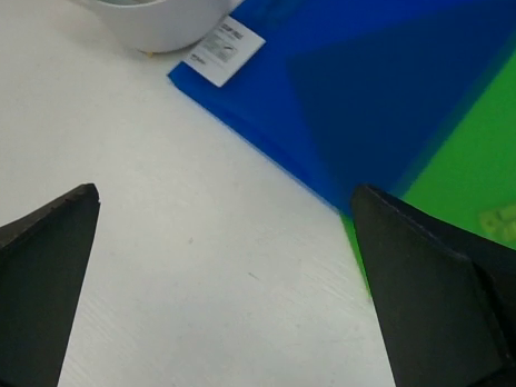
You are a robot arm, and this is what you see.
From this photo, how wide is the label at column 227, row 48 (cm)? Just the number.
7.0
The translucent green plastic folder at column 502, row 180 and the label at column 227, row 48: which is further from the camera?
label
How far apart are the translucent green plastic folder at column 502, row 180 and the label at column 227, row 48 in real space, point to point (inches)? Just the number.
10.9
